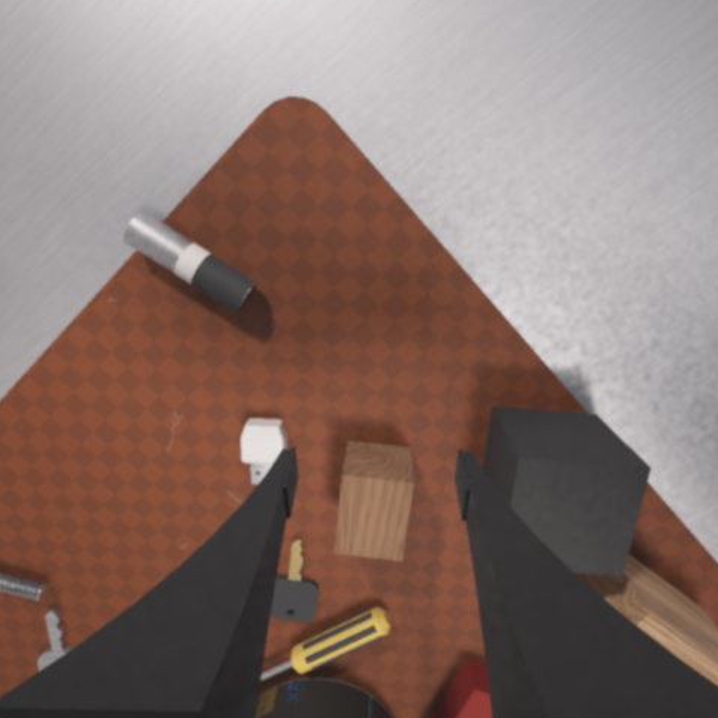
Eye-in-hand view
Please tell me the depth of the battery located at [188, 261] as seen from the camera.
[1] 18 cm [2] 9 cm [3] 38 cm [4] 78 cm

[1]

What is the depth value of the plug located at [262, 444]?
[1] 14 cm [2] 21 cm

[2]

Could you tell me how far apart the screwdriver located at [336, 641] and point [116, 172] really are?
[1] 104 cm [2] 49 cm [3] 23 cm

[3]

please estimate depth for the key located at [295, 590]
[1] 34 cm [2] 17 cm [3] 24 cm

[3]

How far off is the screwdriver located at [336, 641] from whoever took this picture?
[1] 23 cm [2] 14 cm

[1]

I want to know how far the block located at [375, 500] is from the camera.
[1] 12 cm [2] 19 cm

[2]

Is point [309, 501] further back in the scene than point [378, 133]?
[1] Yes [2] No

[1]

